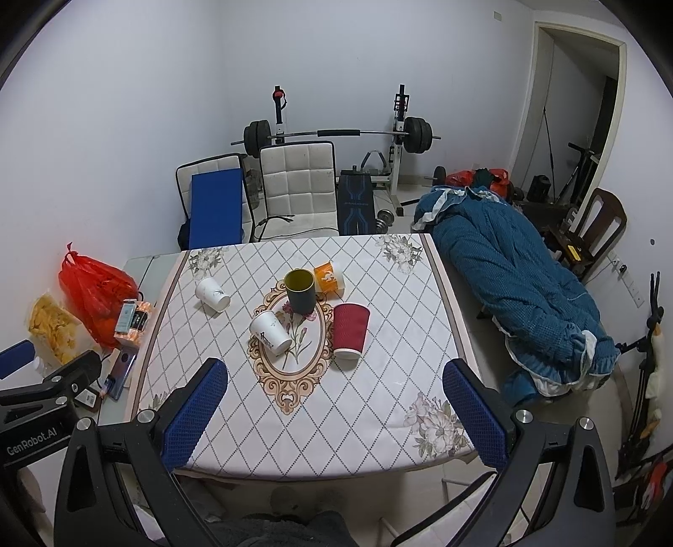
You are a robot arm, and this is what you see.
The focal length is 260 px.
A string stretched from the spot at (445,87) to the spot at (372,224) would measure 153.7 cm.
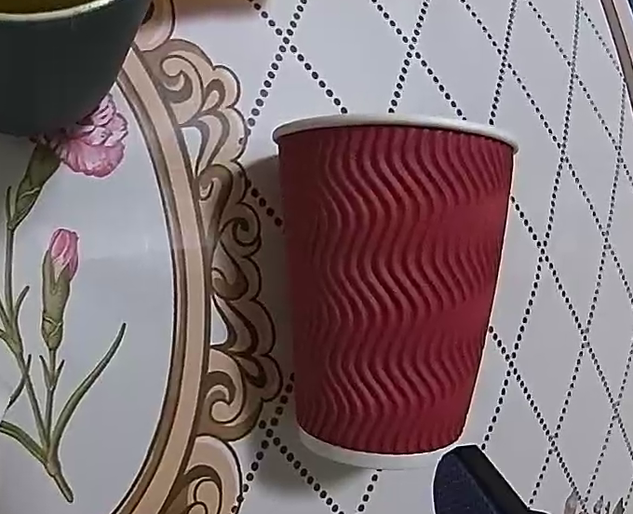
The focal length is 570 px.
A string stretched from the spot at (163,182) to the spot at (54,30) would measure 10.8 cm.
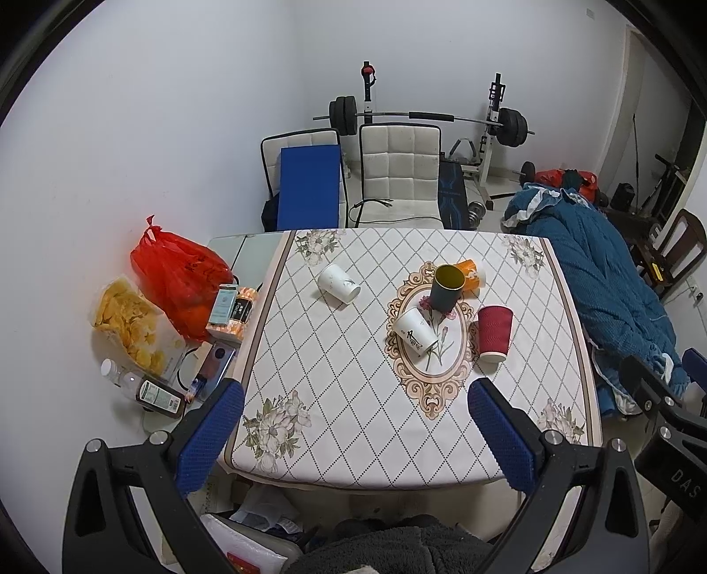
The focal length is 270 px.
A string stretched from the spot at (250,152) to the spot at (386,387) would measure 115.7 cm.
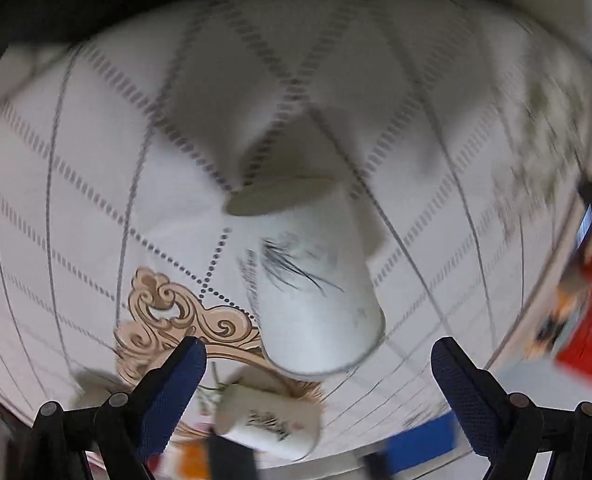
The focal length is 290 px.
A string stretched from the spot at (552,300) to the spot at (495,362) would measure 17.2 cm.
